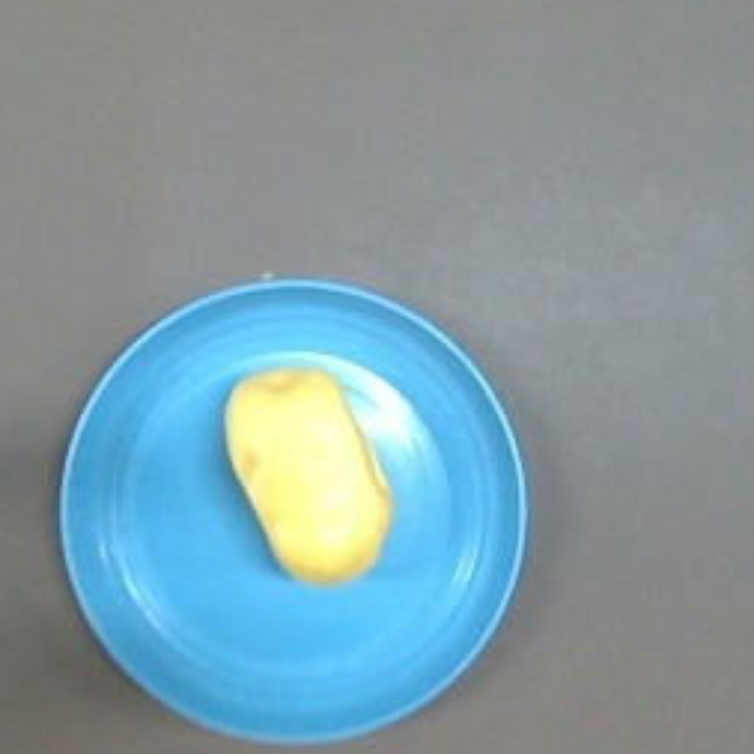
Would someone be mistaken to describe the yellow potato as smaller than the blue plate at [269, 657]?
no
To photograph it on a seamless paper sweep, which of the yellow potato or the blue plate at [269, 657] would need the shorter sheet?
the yellow potato
